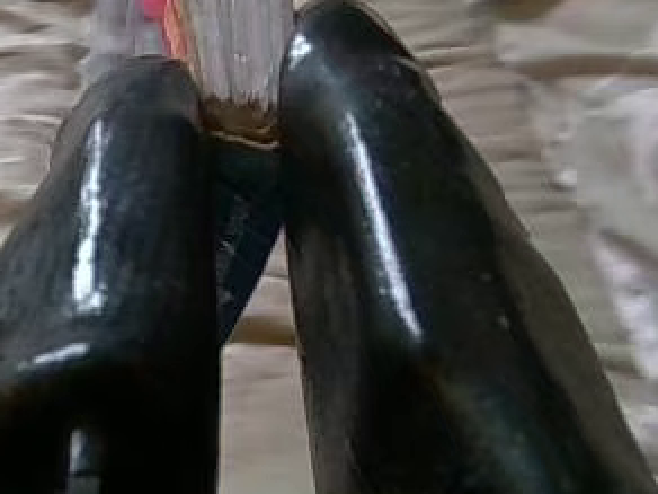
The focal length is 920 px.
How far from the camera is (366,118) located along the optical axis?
0.075 metres

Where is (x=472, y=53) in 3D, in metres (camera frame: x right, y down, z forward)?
(0.089, -0.124, 0.579)

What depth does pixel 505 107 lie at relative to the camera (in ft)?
1.810

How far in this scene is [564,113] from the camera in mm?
482

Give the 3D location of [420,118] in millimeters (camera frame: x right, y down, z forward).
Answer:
(7, -11, 76)

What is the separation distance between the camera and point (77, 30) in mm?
619

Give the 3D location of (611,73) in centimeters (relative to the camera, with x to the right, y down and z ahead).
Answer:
(13.7, -8.5, 45.3)

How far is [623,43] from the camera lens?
45.2 cm

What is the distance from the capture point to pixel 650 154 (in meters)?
0.425

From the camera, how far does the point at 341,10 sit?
0.092 meters

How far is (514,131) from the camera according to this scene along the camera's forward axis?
540 millimetres

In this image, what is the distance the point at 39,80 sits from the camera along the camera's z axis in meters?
0.590
